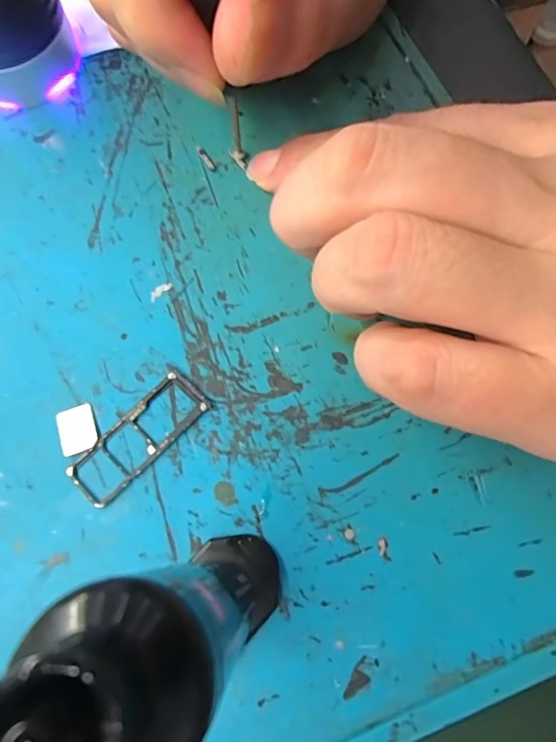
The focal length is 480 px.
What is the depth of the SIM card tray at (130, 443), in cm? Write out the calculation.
Endpoints: (80, 492), (194, 383)
True size: about 4.1 cm
Size in pixels = sqrt((194 - 80)^2 + (492 - 383)^2) = 158 px
Depth = focal length * true size / size in pixels = 480 * 4.1 / 158 = 12.5 cm
